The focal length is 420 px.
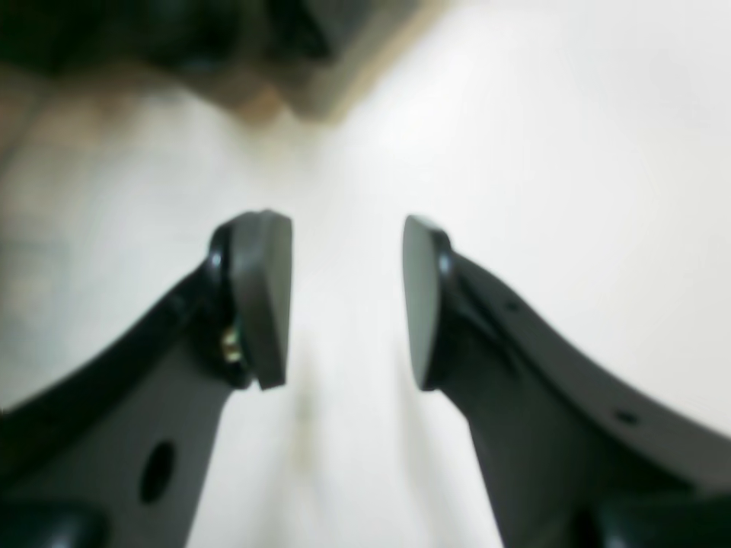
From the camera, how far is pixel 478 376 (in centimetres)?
8.3

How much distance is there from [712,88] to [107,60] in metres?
0.235

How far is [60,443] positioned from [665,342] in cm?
20.2

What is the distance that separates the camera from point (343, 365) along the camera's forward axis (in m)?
0.171

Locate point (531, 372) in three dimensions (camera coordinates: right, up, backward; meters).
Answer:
(0.025, -0.015, -0.066)

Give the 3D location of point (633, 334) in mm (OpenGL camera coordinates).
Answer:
(108, -24, -173)

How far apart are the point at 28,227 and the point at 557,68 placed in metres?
0.219

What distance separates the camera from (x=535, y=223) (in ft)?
0.552

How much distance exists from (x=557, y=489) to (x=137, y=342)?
0.231 feet

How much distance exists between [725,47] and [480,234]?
0.385 ft

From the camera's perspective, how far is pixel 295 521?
0.578 feet

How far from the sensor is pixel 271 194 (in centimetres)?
16.4

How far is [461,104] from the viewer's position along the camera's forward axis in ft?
0.537

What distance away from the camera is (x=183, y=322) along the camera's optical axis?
0.076 meters

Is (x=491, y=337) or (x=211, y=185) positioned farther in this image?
(x=211, y=185)

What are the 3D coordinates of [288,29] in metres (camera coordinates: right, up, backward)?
(-0.027, 0.085, -0.144)

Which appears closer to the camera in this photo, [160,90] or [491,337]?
[491,337]

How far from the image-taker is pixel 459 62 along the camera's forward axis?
0.532 ft

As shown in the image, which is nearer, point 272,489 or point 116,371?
point 116,371

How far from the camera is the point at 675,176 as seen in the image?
0.169 meters

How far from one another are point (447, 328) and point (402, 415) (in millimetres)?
99
